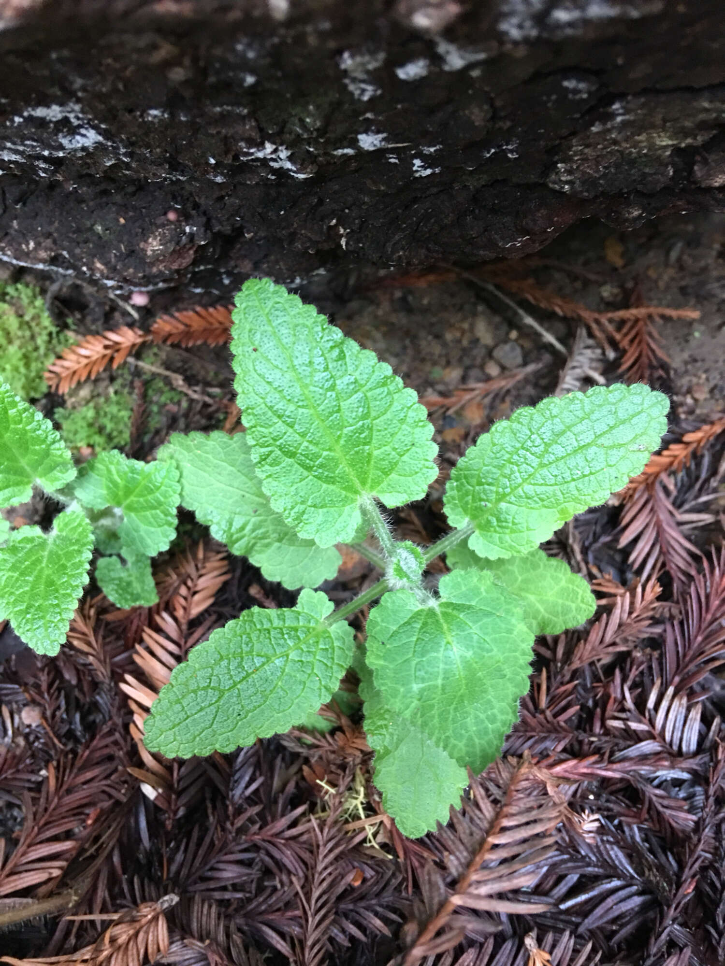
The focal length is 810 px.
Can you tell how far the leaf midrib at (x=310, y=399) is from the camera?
15.8cm.
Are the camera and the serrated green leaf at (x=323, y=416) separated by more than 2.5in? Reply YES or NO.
YES.
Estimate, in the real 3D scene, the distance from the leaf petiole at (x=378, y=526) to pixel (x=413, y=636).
2.7cm.
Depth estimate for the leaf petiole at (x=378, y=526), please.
17.5cm.
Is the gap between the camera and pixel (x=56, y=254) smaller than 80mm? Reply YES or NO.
NO.
